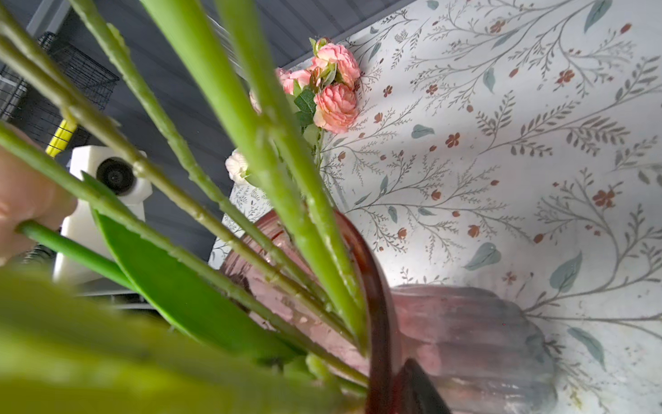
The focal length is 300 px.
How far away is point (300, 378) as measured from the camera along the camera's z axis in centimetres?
10.4

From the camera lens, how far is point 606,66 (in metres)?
0.243

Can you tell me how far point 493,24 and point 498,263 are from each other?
0.257 meters

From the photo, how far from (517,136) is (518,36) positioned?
0.371ft

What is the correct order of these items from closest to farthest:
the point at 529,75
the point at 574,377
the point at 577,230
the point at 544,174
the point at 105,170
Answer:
the point at 105,170 → the point at 574,377 → the point at 577,230 → the point at 544,174 → the point at 529,75

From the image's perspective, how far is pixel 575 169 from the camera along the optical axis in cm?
23.6

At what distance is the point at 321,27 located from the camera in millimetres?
609

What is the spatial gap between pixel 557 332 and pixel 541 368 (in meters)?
0.028

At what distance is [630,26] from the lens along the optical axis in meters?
0.240

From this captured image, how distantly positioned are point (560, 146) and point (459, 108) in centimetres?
11.2

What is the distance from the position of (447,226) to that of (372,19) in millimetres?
397

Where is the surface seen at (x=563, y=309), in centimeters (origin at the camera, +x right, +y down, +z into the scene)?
(16.9, 6.9, 21.5)

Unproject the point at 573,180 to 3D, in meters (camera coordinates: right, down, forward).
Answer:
(0.195, -0.020, 0.235)

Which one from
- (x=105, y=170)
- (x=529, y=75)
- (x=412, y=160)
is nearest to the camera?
(x=105, y=170)

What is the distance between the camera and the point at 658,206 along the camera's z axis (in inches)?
7.74

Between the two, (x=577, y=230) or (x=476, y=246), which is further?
(x=476, y=246)

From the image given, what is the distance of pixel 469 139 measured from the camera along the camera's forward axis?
312mm

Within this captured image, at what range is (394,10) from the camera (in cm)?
49.0

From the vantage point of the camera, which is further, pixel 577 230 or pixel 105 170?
pixel 577 230

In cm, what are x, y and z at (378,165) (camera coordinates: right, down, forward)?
(6.2, -5.0, 39.1)

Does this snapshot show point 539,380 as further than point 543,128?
No

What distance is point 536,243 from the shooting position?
9.45 inches

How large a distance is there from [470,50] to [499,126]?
0.362 ft
